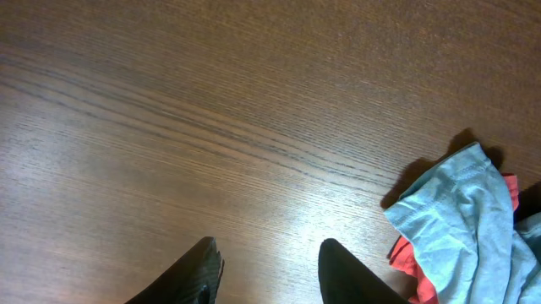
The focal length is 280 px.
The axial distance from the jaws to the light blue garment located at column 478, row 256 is 113mm.
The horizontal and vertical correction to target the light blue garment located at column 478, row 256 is 189mm right and 117mm down.
